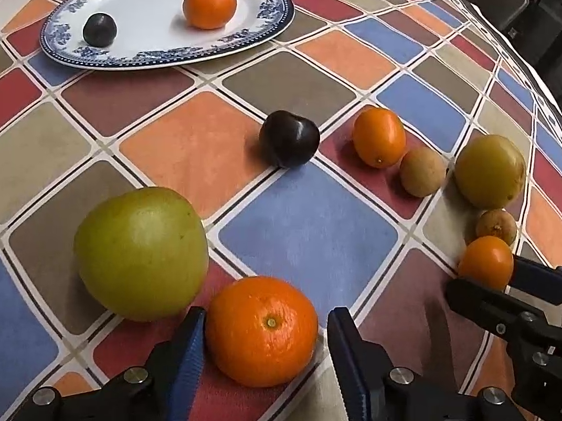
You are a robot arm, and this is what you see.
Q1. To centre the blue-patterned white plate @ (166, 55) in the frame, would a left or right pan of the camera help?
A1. Left.

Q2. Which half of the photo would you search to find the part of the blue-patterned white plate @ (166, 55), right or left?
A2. Left.

